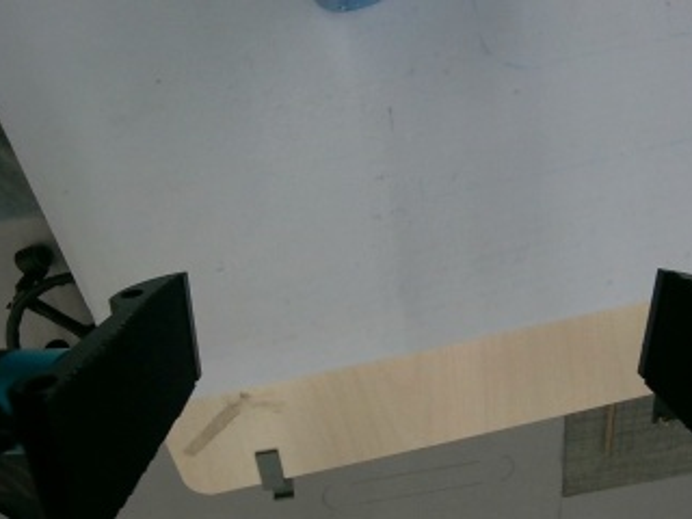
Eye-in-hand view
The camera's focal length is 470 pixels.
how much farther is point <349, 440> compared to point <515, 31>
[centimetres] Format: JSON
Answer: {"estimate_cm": 10.5}
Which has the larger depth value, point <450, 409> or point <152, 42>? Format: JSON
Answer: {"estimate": "point <450, 409>"}
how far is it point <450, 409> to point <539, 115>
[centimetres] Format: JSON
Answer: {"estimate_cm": 24.0}
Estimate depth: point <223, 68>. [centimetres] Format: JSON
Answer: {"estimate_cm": 29.0}
